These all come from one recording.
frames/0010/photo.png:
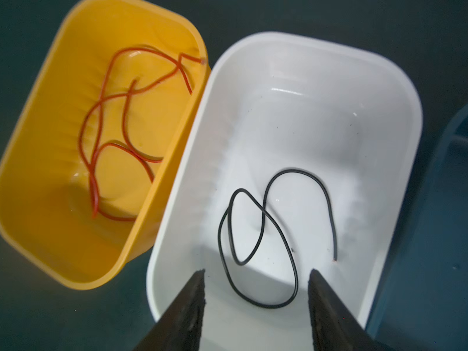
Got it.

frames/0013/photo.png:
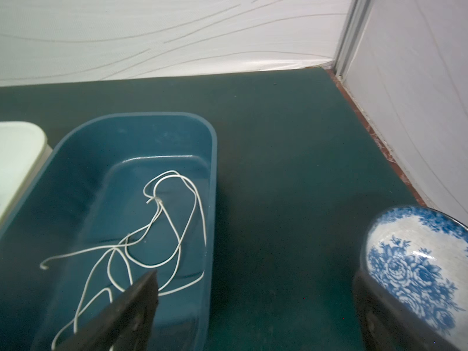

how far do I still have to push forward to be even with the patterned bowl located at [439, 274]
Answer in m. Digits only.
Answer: 0.062
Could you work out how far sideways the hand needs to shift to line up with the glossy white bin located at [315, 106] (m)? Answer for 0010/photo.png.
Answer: right: 0.064
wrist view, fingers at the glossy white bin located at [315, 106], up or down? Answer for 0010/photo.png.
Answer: up
